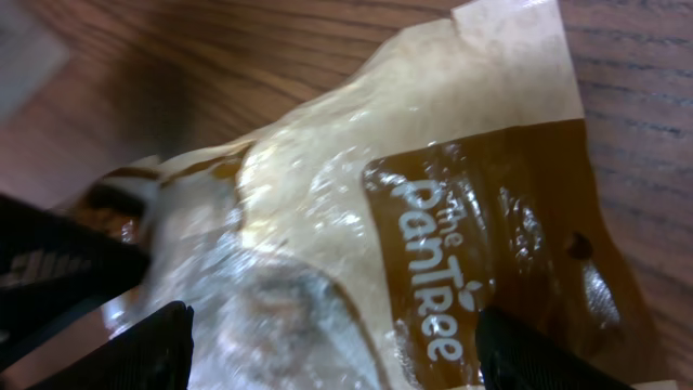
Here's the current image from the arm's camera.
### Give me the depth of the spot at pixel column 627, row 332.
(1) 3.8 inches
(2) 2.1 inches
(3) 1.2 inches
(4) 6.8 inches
1

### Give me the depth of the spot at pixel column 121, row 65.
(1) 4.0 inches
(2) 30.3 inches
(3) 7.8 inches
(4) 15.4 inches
3

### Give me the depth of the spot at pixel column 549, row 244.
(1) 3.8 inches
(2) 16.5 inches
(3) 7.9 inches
1

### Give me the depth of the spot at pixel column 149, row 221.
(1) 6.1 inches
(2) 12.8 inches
1

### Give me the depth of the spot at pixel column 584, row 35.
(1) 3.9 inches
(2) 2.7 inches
1

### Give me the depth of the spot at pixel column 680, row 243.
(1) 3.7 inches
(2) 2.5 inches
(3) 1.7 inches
1

